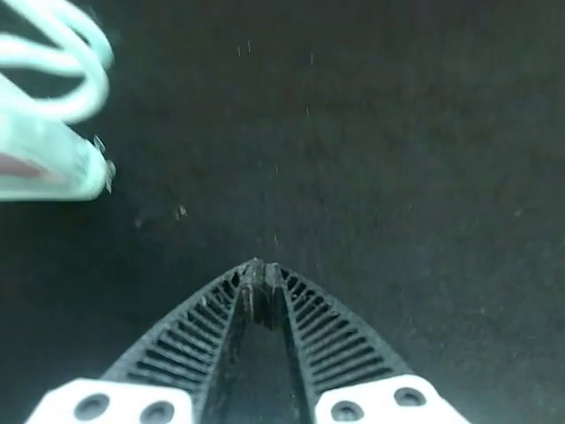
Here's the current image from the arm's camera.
Say the depth of the surface at (161, 177). (Unit: centimetres) Return JSON.
Answer:
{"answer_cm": 19.9}
The surface at (66, 163) is how far from the camera (centimetres)? Return JSON.
Answer:
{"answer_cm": 17.0}
What is the distance between the camera and the surface at (487, 262) (centimetres)? Return JSON.
Answer:
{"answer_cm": 18.4}
From where the camera sits, does the surface at (88, 409) lie nearer than the surface at (347, 301)? Return JSON.
Answer:
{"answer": true}
Range to the surface at (371, 303) (centimetres)? Return JSON.
Answer:
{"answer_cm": 17.9}
Give me the range from the camera to the surface at (350, 405). (Unit: centimetres) Return JSON.
Answer:
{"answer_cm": 7.5}
